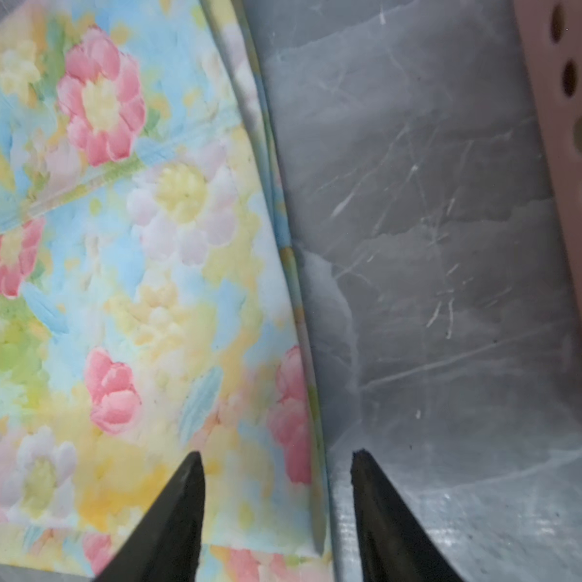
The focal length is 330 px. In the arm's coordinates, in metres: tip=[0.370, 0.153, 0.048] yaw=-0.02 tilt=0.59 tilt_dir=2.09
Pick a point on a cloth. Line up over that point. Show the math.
Cloth: at (64, 322)
Going straight down, the gripper lands at: (291, 442)
Offset right in the picture ≈ -0.105 m
Offset up in the picture ≈ 0.035 m
Picture right, in the arm's axes = (cos(yaw), sin(yaw)) = (cos(-0.02), sin(-0.02)) = (1.000, -0.020)
Picture up, in the arm's axes = (-sin(yaw), cos(yaw)) = (0.020, 1.000)
Move = offset right × picture right + offset up × picture up = -0.105 × (1.000, -0.020) + 0.035 × (0.020, 1.000) = (-0.104, 0.037) m
Target = tip + move = (0.370, 0.153) + (-0.104, 0.037) = (0.266, 0.190) m
Distance to move = √((-0.104)² + 0.037²) = 0.110 m
Lined up to begin with (within 0.02 m)? 0.110 ≥ 0.02, so no
